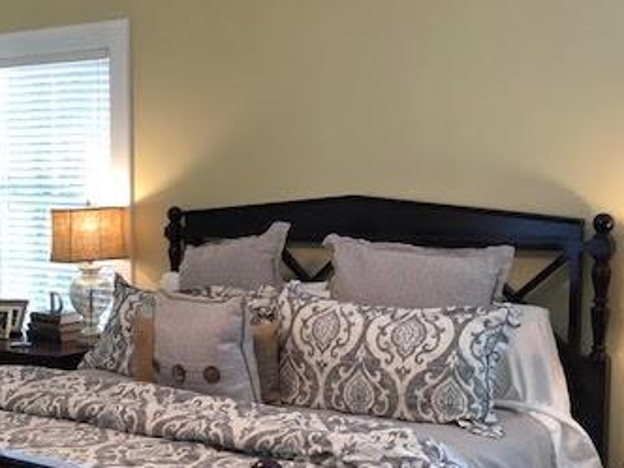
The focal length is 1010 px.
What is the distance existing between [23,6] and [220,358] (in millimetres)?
2558

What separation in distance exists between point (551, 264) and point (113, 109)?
2147 millimetres

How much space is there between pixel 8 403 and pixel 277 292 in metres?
1.01

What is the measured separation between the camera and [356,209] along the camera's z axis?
12.8ft

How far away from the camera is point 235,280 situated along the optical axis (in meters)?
3.89

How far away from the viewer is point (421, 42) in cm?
379

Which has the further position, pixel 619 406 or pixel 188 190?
pixel 188 190

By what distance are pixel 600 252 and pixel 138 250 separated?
212cm

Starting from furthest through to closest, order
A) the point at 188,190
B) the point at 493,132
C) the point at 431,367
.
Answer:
the point at 188,190 → the point at 493,132 → the point at 431,367

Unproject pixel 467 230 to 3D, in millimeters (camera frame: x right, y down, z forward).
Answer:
(554, -12, 3660)

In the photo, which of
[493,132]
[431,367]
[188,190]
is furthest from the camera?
[188,190]

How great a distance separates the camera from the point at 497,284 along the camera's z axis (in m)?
3.37

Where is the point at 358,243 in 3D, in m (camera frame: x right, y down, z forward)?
(0.16, 0.03, 3.63)

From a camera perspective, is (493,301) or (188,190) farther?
(188,190)

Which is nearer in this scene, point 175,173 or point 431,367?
point 431,367

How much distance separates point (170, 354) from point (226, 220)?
1.13 meters

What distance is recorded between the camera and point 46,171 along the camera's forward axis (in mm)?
4835

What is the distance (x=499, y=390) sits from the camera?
319 cm

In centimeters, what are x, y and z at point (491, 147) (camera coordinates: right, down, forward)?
(64, -31, 366)

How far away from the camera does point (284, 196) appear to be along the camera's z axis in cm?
416

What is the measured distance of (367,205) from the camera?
153 inches

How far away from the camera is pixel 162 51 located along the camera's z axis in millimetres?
4474

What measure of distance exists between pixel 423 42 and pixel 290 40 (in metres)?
0.60
